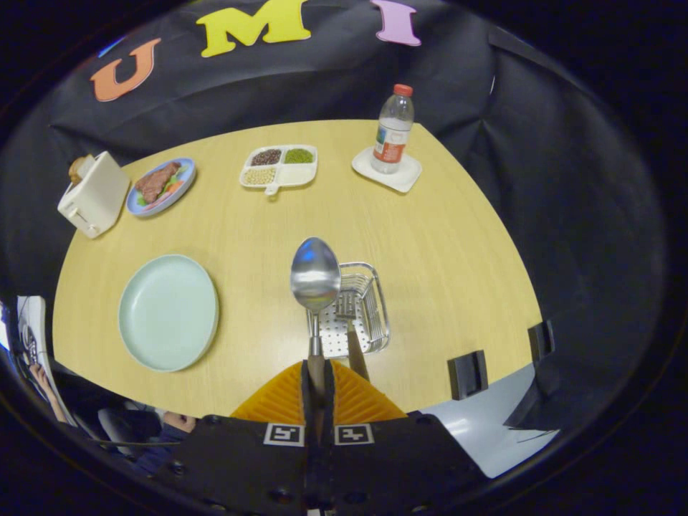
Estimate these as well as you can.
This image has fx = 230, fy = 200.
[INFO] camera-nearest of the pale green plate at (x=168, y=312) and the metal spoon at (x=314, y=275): the metal spoon
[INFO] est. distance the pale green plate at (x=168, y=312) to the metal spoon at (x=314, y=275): 289 mm
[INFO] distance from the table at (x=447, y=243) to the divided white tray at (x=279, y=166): 371 mm
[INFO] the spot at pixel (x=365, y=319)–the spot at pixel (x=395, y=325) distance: 45 mm
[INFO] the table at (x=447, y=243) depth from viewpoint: 379 mm
